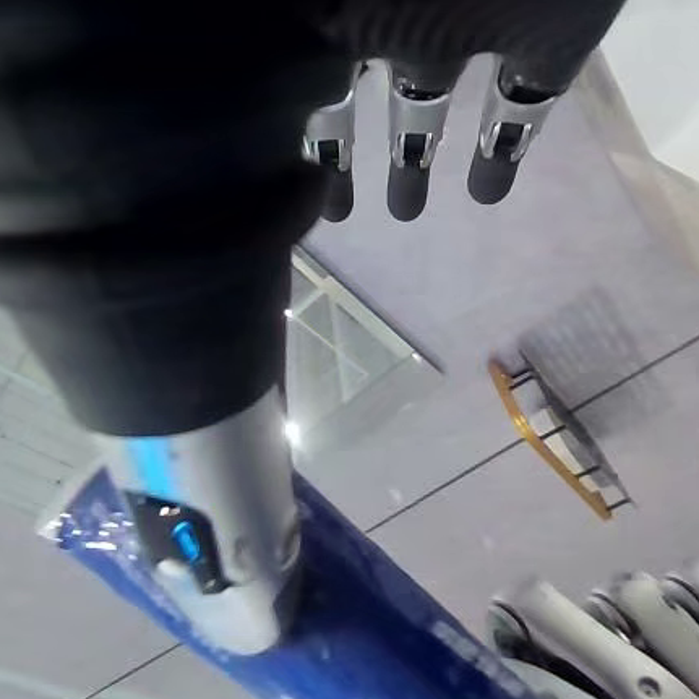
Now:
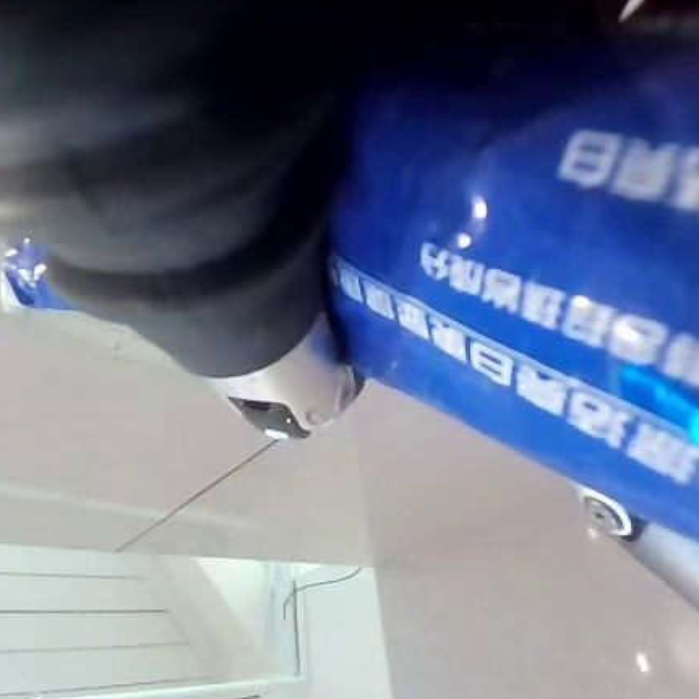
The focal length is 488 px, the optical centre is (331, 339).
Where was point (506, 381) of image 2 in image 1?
out of view
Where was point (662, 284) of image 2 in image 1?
out of view
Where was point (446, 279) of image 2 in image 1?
out of view
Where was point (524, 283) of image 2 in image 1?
out of view
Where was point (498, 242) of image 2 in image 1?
out of view
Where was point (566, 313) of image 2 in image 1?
out of view
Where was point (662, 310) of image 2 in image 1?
out of view
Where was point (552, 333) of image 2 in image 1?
out of view
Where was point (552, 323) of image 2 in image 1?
out of view
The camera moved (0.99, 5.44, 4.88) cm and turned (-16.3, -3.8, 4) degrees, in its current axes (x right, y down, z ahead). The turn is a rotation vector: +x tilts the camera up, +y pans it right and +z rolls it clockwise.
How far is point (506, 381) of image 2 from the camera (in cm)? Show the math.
Match in image 1: out of view, so can't triangulate
Depth by eye ≈ 6.6 cm
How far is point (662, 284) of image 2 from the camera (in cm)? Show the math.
Match in image 1: out of view, so can't triangulate
Depth by eye ≈ 4.7 cm
